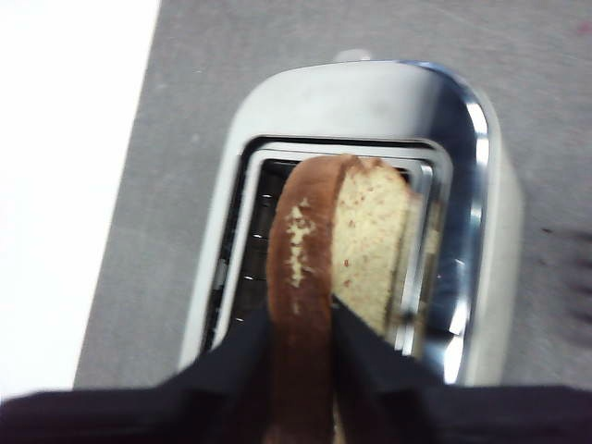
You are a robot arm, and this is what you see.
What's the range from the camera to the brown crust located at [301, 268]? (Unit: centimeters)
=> about 10.1 centimeters
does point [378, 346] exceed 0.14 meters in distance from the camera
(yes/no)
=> no
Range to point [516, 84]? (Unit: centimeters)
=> about 34.7 centimeters
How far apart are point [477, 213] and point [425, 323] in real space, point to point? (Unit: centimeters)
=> about 5.3 centimeters
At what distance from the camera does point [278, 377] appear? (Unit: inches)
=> about 4.1 inches
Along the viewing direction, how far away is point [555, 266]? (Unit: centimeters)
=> about 31.6 centimeters
